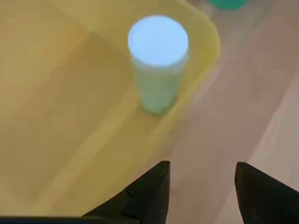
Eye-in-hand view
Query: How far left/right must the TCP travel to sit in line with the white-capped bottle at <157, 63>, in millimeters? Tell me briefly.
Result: About 20 mm to the left.
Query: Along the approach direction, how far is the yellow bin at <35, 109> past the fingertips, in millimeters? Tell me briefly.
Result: Approximately 46 mm.
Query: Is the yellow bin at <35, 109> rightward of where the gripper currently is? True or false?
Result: false
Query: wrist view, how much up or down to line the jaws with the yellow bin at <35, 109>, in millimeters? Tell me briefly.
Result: Approximately 19 mm up.
